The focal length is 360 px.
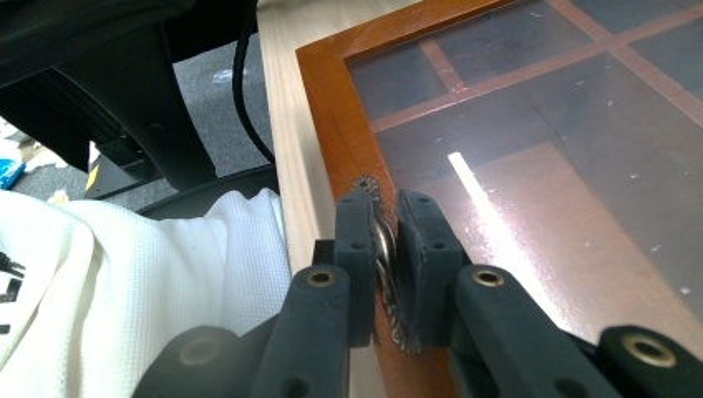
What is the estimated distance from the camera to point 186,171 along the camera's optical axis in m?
0.468

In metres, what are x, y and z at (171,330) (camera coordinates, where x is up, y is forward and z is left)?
(-0.085, 0.230, 0.115)

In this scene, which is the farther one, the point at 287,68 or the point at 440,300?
the point at 287,68

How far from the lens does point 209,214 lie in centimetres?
36.5

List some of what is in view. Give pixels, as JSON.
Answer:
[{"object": "small metal clasp", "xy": [382, 249]}]

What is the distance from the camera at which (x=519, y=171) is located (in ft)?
0.561

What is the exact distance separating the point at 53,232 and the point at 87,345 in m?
0.095

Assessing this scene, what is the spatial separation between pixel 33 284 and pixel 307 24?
0.914 feet

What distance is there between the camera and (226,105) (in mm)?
1551

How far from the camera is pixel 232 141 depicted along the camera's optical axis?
4.628 feet

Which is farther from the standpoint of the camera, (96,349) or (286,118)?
(286,118)

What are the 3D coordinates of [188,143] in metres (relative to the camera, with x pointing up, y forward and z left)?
(0.067, 0.440, 0.199)

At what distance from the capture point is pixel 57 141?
1226 mm

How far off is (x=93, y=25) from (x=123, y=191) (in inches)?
51.57

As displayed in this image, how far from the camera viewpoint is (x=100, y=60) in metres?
0.325

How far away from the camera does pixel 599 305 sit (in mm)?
120

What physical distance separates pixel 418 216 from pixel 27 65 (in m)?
0.382

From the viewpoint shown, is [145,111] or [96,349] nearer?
[96,349]
